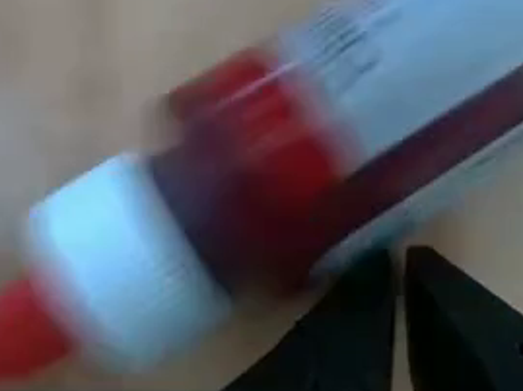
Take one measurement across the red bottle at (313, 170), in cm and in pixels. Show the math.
Physical size ≈ 3.0 cm
Opposite edges: (245, 51), (360, 252)
Size in pixels = sqrt((360 - 245)^2 + (252 - 51)^2) = 232 px
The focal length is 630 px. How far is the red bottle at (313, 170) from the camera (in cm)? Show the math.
Distance from the camera = focal length * physical size / size in pixels = 630 * 3.0 / 232 = 8.1 cm
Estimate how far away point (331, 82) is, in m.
0.077
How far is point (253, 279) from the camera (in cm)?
8.3
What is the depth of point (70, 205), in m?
0.079
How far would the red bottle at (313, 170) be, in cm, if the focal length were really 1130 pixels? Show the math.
Distance from the camera = focal length * physical size / size in pixels = 1130 * 3.0 / 232 = 14.6 cm
